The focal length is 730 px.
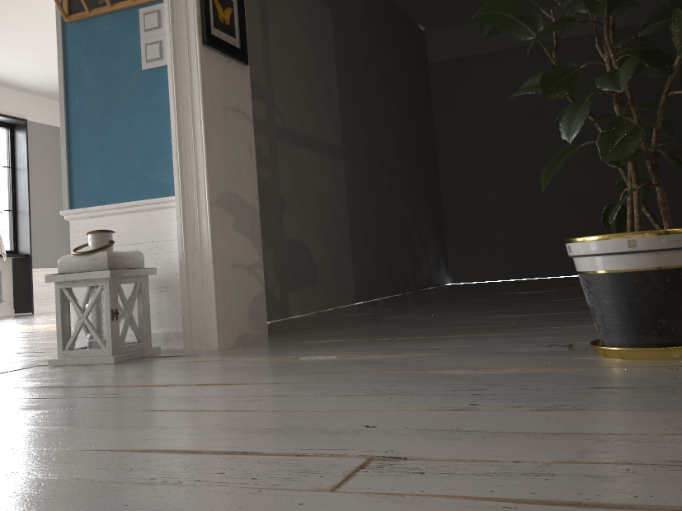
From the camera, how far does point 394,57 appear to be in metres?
7.17

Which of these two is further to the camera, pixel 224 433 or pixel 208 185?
pixel 208 185

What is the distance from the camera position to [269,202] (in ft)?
13.9

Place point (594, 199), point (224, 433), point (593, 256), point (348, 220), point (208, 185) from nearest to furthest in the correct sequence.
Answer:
point (224, 433) → point (593, 256) → point (208, 185) → point (348, 220) → point (594, 199)

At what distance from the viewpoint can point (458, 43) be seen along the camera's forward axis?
845cm

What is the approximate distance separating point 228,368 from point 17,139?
8.75m

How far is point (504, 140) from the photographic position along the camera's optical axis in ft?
27.2

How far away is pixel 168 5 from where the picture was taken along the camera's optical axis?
2.78 meters

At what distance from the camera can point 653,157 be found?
185 centimetres

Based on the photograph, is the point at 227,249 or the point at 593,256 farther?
the point at 227,249

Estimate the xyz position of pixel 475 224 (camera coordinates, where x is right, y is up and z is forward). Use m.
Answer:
(1.54, 0.36, 8.42)

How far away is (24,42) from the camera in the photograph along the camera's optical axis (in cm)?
768

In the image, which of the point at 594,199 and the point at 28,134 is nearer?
the point at 594,199

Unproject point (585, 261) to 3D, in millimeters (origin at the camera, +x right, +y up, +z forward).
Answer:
(595, -13, 1817)

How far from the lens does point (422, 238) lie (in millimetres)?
7542

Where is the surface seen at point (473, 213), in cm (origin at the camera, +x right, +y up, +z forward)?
(152, 48, 843)

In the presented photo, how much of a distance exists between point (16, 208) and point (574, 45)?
7349mm

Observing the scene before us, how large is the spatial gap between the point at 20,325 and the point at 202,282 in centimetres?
428

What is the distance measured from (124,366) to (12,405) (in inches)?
25.6

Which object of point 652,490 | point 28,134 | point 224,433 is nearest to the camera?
point 652,490

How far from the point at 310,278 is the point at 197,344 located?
6.56ft

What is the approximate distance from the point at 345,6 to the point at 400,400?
16.4 ft

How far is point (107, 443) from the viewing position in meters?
1.25
